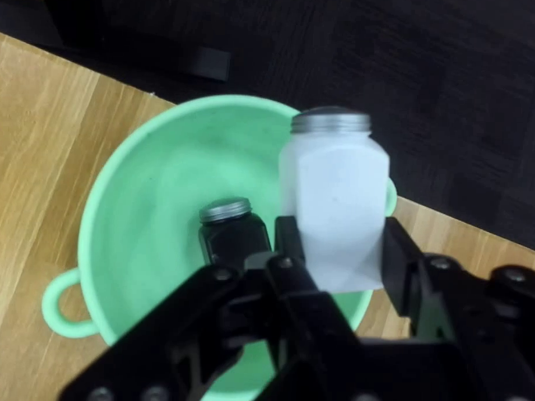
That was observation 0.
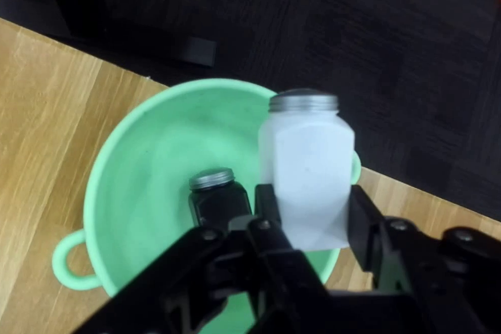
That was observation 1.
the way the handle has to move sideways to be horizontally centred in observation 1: right.
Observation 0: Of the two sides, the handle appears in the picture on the left.
